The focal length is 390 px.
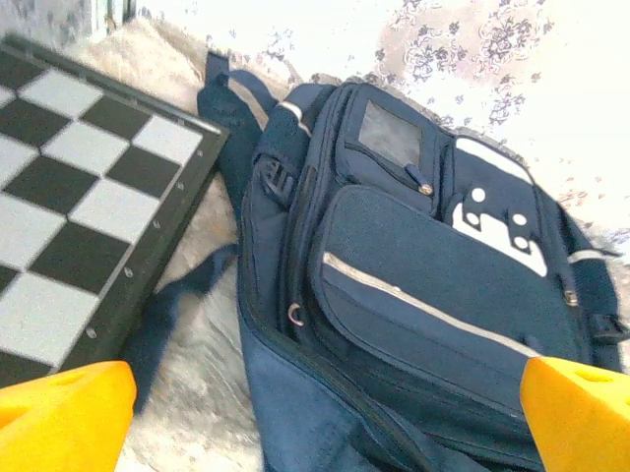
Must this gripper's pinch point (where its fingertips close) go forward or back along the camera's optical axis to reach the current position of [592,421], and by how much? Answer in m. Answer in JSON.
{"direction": "back", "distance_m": 0.024}

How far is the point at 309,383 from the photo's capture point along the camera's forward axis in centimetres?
22.0

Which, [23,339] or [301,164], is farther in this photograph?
[301,164]

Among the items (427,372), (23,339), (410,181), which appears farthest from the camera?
(410,181)

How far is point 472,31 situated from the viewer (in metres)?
0.423

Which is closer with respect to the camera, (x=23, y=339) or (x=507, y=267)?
(x=23, y=339)

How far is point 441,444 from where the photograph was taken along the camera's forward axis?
0.755 feet

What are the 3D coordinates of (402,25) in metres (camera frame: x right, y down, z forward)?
(0.102, -0.242, 0.439)

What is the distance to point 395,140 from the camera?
42.7cm

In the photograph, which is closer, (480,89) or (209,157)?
(209,157)

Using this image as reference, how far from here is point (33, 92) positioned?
27.0 centimetres

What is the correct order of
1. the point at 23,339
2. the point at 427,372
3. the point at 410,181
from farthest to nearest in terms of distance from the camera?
the point at 410,181 → the point at 427,372 → the point at 23,339

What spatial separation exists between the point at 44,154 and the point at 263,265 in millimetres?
157

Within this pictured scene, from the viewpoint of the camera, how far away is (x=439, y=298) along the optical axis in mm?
302

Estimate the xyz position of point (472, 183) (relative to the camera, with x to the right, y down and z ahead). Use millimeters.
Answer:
(179, -59, 432)

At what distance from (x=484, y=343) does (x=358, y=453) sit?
0.458 feet

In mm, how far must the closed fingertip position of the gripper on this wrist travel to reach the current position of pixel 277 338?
133

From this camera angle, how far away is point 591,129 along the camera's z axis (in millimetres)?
474

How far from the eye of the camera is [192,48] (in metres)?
0.463

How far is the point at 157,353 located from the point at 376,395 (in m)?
0.137

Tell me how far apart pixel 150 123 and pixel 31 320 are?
0.171m

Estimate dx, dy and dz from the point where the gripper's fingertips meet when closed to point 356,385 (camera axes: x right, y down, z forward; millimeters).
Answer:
(24, 52, 129)

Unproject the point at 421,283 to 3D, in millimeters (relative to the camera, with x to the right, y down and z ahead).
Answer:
(85, 37, 302)

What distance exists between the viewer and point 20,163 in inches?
9.25

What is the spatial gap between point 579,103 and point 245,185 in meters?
0.408

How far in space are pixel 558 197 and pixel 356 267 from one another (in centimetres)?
42.8

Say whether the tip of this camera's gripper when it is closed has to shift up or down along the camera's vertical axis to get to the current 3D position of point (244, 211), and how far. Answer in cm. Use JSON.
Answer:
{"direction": "up", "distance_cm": 5.2}
